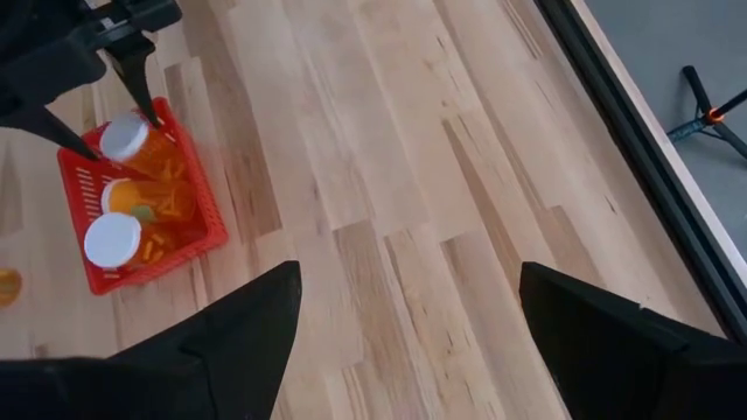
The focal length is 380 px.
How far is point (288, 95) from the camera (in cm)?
40.1
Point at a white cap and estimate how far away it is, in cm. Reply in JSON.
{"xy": [112, 235], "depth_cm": 30.8}
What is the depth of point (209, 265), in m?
0.36
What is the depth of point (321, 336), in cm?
33.4
